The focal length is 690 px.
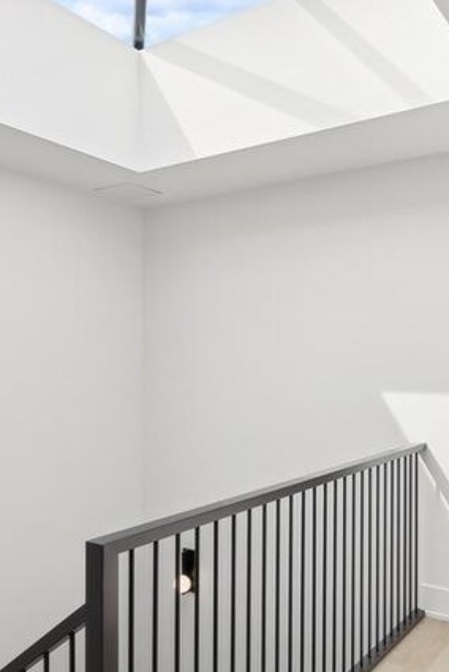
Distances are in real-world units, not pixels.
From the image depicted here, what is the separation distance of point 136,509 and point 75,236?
2.16 metres

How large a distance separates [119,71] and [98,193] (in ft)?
3.06

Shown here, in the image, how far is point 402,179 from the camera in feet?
13.8

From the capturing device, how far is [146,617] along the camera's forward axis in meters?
5.13

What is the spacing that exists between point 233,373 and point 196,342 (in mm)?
403

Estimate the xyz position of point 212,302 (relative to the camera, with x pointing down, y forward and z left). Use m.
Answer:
(-0.24, 5.06, 0.09)

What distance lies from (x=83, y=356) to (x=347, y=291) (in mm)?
1916

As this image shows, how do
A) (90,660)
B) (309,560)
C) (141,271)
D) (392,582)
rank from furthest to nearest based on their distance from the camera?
1. (141,271)
2. (309,560)
3. (392,582)
4. (90,660)

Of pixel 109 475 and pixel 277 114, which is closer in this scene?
pixel 277 114

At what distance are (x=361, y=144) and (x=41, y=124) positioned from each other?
176 centimetres

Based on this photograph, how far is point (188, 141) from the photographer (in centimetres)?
420

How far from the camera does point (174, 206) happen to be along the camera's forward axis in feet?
17.4

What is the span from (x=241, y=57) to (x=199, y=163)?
2.11 ft

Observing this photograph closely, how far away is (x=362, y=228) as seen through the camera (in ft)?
14.3

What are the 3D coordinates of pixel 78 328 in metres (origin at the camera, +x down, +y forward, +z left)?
(-0.05, 4.91, 1.04)

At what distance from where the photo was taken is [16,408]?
4413 mm

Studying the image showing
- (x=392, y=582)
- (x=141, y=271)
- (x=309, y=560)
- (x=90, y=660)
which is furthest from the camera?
(x=141, y=271)

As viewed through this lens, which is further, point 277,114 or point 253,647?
point 253,647

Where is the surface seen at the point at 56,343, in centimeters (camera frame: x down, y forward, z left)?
(6, 472, 116)

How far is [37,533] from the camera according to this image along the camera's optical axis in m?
4.52

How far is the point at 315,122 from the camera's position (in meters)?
3.68

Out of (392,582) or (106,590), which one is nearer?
(106,590)

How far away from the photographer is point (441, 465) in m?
3.99
